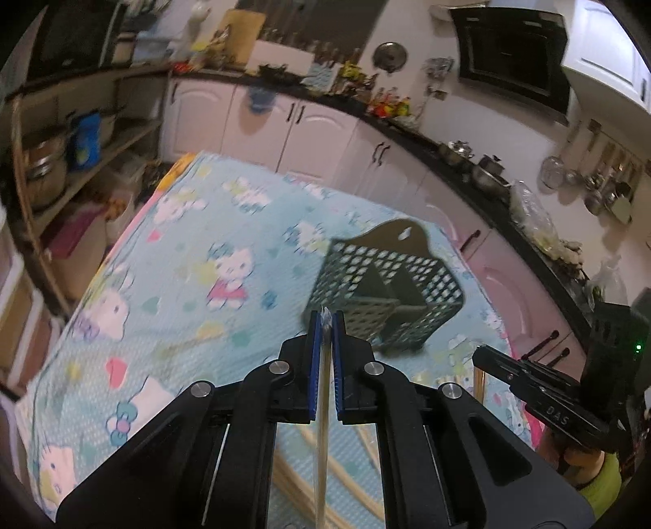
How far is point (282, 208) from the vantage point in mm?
493

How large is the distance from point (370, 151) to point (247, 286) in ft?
4.062

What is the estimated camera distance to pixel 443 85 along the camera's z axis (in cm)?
142.5

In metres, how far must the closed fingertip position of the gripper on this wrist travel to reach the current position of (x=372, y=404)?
0.066

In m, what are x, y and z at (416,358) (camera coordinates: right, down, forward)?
(0.133, 0.143, 0.328)

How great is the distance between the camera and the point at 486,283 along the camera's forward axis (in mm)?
625

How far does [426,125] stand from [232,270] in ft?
6.118

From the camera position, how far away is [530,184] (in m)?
0.889

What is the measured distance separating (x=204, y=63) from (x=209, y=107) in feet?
1.796

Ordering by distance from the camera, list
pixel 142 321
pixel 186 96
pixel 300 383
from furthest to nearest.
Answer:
pixel 186 96 > pixel 142 321 > pixel 300 383

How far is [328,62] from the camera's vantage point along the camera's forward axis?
1.552m

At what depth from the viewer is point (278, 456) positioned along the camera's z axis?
17.9cm

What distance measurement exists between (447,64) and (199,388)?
2.247 m

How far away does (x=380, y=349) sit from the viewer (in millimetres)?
317

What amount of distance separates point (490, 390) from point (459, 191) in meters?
0.640

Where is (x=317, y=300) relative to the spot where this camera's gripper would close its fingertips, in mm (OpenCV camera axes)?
(-8, 12, 154)

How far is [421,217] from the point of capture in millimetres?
920

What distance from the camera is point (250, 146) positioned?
4.727 ft

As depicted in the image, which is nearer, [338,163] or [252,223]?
[252,223]

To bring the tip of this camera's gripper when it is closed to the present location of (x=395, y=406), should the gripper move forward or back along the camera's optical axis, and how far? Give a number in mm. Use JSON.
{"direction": "back", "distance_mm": 70}

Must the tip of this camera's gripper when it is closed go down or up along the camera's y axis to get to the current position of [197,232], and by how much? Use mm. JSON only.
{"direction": "up", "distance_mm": 78}

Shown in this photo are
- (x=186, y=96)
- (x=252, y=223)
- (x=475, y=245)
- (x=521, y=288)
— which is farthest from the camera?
(x=186, y=96)

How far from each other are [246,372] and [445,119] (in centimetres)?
188.5

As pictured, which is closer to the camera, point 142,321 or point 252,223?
point 142,321

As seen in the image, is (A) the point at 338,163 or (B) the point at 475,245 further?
(A) the point at 338,163

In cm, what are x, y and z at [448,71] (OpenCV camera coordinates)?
(95.5, -146.3, 135.5)

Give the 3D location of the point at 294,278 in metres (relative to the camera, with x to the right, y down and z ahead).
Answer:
(-0.044, 0.027, 0.364)
